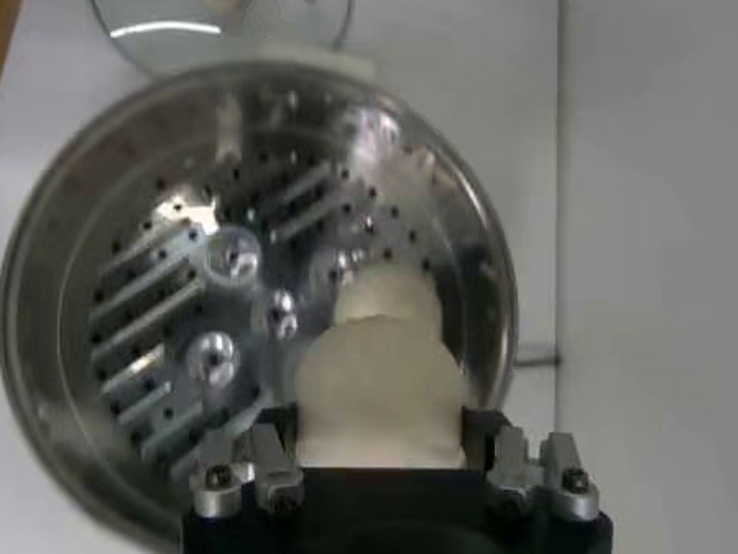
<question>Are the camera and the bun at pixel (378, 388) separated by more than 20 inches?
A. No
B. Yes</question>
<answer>A.</answer>
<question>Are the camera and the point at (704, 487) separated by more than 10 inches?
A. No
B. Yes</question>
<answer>B.</answer>
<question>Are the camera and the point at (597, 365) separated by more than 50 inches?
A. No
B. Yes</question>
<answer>A.</answer>
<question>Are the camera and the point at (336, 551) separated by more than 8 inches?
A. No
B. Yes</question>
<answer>A.</answer>
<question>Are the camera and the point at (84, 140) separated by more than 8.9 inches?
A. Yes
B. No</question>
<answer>A.</answer>
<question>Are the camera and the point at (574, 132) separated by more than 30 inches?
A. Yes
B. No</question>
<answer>B.</answer>
